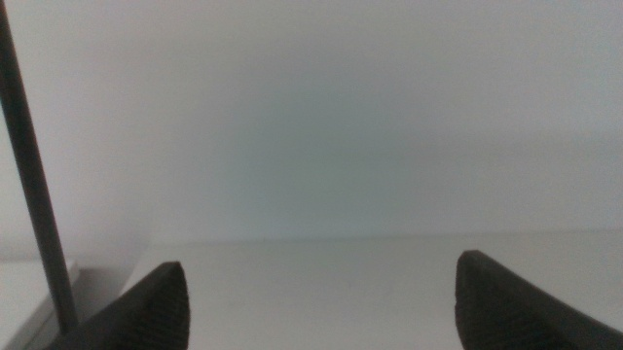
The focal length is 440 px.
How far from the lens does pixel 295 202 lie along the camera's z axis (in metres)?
0.669

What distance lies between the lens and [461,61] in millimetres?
609

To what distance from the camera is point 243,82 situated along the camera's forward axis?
60.4 centimetres

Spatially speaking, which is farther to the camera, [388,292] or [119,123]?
[119,123]

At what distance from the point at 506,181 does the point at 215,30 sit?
0.478 m

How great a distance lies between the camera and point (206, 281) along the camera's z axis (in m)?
0.589

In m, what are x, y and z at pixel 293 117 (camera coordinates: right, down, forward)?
(-0.025, -0.082, 0.623)

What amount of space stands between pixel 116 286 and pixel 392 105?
513 mm

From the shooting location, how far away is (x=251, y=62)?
59.6 cm

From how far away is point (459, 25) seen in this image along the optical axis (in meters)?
0.593

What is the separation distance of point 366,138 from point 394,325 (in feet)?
0.861

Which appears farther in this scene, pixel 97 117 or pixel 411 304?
pixel 97 117

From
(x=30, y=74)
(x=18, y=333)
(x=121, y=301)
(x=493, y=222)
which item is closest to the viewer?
(x=121, y=301)

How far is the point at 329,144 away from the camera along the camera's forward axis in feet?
2.099

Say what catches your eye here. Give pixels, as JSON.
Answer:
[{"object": "dark cable", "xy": [34, 185]}]

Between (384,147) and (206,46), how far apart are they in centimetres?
28.4

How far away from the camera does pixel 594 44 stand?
0.607 m

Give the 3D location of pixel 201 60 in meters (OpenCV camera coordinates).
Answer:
(-0.146, -0.154, 0.592)
